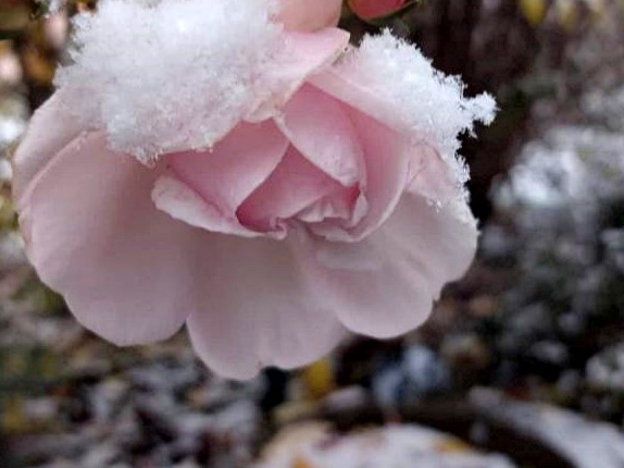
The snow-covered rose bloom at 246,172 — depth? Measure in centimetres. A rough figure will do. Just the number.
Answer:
27
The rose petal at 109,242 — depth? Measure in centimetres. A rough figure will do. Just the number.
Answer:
30
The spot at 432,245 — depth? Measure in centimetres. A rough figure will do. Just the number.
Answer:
32
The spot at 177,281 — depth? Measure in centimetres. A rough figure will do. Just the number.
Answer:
31
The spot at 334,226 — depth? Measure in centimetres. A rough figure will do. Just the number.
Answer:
28
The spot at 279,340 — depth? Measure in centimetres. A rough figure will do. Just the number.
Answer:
32
